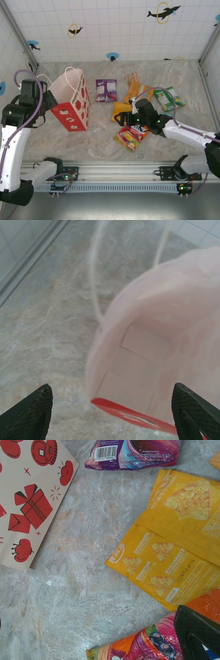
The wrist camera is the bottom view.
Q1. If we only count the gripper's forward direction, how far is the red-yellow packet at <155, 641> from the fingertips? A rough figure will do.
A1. That'd be 34 mm.

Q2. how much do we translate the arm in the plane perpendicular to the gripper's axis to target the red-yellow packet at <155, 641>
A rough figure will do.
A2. Jog 60 mm to the right and 66 mm down.

